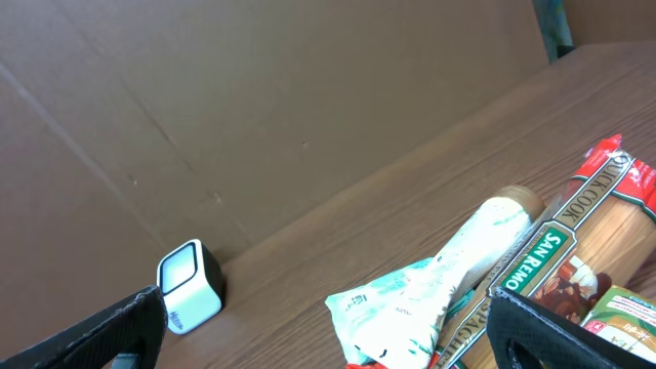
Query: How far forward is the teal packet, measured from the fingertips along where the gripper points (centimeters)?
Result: roughly 16.5 cm
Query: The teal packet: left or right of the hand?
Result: right
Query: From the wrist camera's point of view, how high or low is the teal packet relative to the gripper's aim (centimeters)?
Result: down: 16.4 cm
